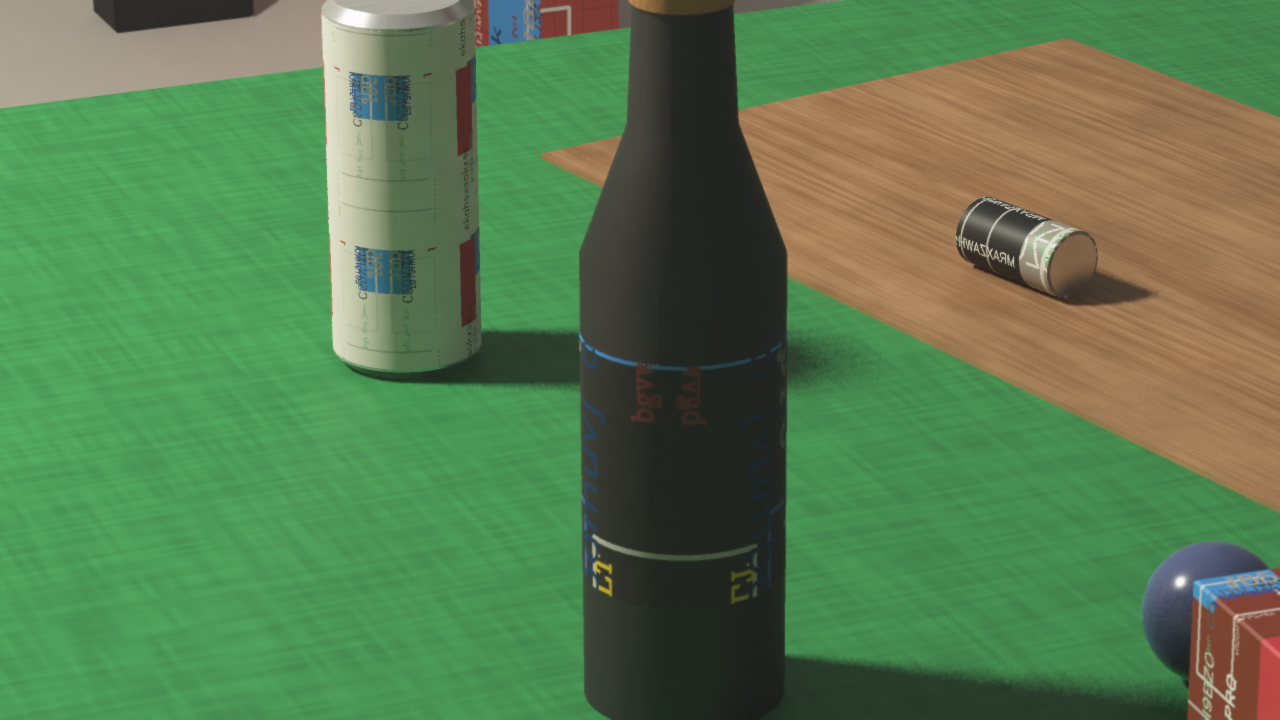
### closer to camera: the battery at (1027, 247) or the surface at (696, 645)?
The surface at (696, 645) is closer.

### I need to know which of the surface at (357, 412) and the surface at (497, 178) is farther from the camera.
The surface at (497, 178) is the more distant one.

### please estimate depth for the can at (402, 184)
Looks like 1.49 m.

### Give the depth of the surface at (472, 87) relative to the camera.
It's about 1.50 m away.

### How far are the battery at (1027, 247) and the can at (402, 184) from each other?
0.24 m or so.

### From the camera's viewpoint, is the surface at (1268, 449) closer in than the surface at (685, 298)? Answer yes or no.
no

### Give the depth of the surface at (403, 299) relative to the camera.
The depth is 1.51 m.

